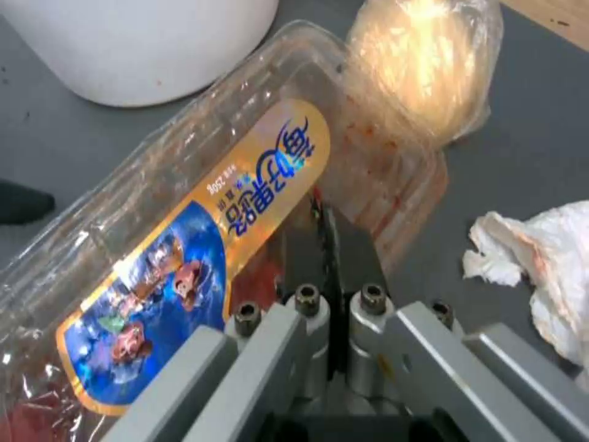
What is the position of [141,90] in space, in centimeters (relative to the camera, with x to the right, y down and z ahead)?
(-10.1, -6.2, 19.7)

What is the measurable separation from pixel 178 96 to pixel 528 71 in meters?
0.23

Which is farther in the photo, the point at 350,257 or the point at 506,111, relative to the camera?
the point at 506,111

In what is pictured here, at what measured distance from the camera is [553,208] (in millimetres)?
141

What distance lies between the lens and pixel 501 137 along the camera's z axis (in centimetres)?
17.2

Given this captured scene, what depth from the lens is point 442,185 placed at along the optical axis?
0.16 metres

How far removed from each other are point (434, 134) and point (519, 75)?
0.08 metres

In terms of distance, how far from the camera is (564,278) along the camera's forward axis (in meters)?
0.13

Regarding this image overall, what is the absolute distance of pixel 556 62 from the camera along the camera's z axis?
19.2 centimetres

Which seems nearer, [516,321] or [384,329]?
[384,329]

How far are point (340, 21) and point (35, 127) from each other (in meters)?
0.24

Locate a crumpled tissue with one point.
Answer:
[540, 257]

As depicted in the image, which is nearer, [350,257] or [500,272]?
[350,257]

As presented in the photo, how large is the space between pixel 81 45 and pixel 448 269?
0.22 metres

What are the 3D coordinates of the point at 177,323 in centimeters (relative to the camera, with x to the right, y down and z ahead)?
(-4.5, 3.1, 11.3)

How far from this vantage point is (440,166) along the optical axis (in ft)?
0.54

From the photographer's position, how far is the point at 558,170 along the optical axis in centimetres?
15.9

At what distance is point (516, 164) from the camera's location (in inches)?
6.42
